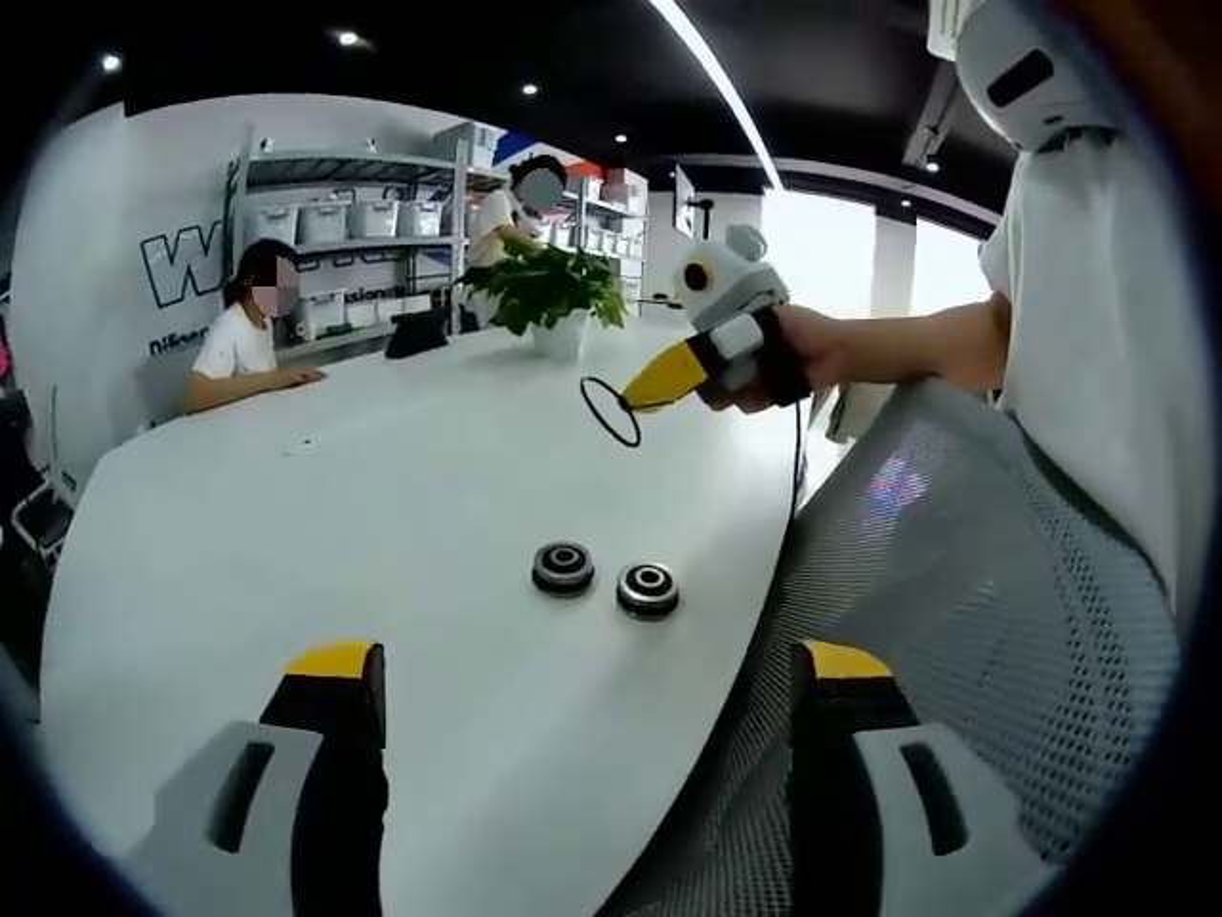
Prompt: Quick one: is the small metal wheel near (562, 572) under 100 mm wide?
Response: Yes.

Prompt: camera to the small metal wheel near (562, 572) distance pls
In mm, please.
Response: Depth: 268 mm.

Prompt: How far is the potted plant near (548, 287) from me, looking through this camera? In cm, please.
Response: The camera is 86.2 cm from the potted plant near (548, 287).

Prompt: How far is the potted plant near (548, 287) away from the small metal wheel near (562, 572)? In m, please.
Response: Best guess: 0.770 m.

